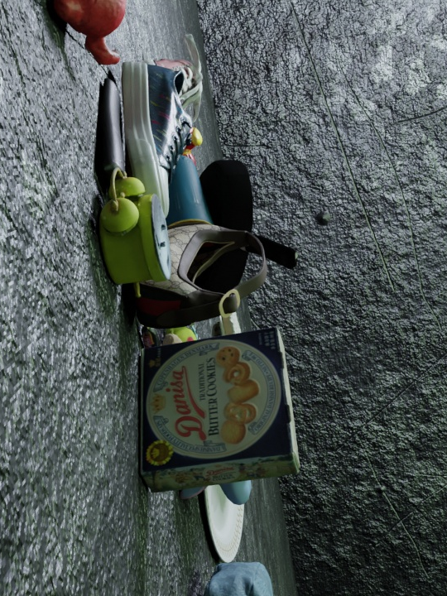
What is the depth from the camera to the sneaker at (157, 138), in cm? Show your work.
Opposite edges: (156, 64), (166, 214)
True size across the view ≈ 16.4 cm
Size in pixels = √((166 - 156)² + (214 - 64)²) = 150 px
Focal length ≈ 760 px
Depth = focal length × true size / size in pixels = 760 × 16.4 / 150 = 83.1 cm
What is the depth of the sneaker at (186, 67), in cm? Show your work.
Opposite edges: (150, 61), (196, 120)
True size across the view ≈ 10.7 cm
Size in pixels = √((196 - 150)² + (120 - 61)²) = 75 px
Depth = focal length × true size / size in pixels = 760 × 10.7 / 75 = 108.4 cm
